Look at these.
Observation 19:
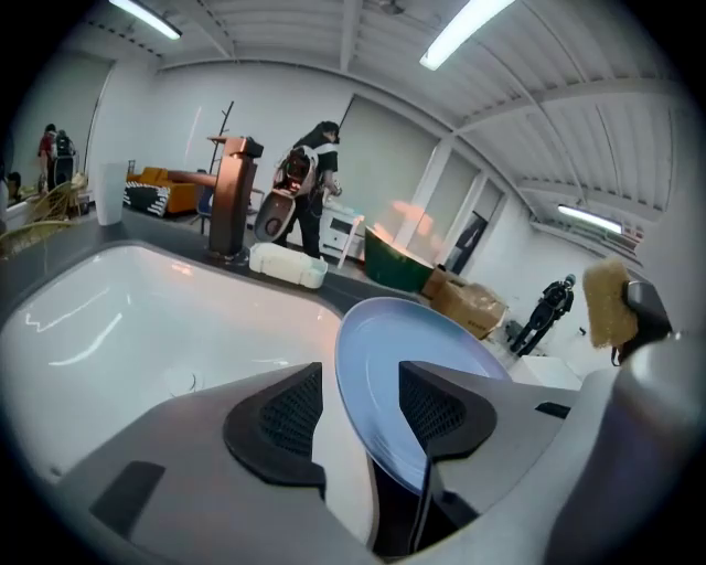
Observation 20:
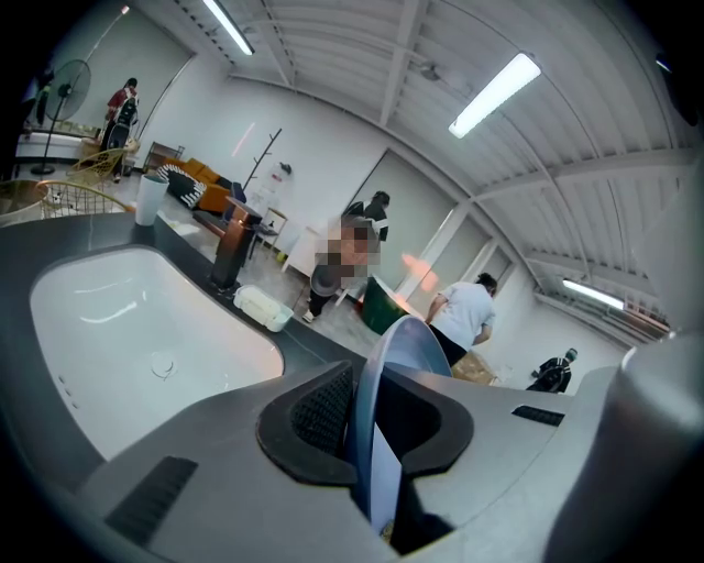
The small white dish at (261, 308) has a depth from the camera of thirty centimetres.
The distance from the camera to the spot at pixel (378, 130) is two hundred twenty-five centimetres.
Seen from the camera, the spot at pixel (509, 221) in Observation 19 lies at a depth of two hundred eighty centimetres.
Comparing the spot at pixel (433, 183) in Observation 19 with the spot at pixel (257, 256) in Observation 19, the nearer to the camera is the spot at pixel (257, 256) in Observation 19.
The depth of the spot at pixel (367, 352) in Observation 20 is one hundred seventy-nine centimetres.
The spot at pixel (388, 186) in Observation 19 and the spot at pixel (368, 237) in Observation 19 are one hundred one centimetres apart.
